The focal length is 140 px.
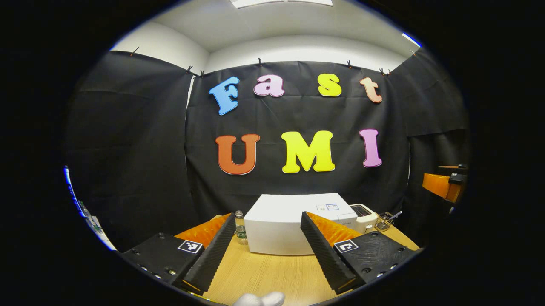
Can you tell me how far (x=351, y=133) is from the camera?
796 mm

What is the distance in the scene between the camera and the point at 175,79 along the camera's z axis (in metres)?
0.677

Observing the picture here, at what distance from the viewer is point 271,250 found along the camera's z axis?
40.3cm

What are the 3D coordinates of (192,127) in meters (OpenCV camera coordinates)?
(-0.579, -0.231, 0.845)

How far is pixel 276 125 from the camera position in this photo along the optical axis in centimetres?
86.2

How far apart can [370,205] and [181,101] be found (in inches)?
64.20

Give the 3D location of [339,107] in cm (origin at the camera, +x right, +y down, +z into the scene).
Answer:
(46.3, -37.5, 80.8)

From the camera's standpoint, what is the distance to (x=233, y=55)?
0.910 meters

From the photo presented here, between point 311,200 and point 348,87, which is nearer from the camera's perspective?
point 311,200

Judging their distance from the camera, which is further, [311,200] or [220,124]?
[220,124]

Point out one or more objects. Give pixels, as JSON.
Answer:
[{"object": "clear bottle", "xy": [241, 227]}]

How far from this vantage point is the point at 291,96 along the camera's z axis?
33.54 inches

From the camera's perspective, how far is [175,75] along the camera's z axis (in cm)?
66.1

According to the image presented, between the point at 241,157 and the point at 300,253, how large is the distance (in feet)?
2.294

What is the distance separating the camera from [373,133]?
2.471 feet

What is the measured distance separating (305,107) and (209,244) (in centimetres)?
92.0

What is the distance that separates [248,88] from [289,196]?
2.826 ft
